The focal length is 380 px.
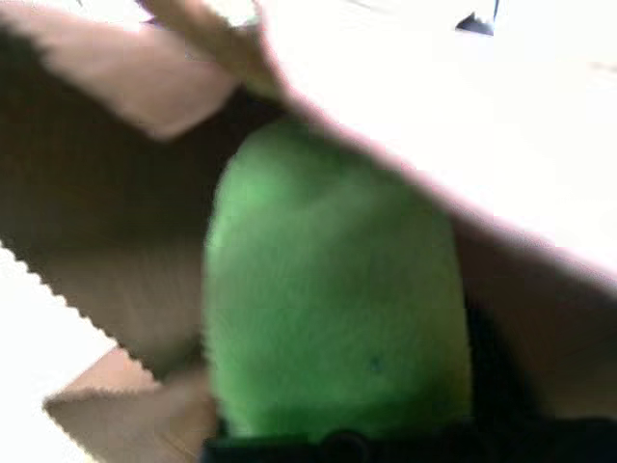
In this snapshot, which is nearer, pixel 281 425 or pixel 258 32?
pixel 281 425

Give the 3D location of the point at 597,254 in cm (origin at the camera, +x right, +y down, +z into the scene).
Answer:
(6.5, 0.5, 8.2)

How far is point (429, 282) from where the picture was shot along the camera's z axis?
0.214 feet

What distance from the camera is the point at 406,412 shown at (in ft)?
0.201

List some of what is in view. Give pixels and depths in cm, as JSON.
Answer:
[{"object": "lime-green plush toy", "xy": [334, 299], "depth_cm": 6.0}]

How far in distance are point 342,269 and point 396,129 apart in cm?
4.2

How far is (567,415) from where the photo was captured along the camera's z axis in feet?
0.373

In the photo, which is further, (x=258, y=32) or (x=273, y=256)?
(x=258, y=32)

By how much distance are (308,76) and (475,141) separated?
1.61 inches

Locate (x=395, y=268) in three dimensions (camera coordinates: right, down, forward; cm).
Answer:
(1.5, 0.6, 6.3)

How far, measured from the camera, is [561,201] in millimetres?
83

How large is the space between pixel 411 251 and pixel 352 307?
0.58 inches

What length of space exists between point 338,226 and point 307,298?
13 millimetres

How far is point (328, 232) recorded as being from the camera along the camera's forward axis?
0.206 feet

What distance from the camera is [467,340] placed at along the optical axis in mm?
69

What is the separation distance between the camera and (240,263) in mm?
65

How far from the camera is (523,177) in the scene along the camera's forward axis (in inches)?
3.28
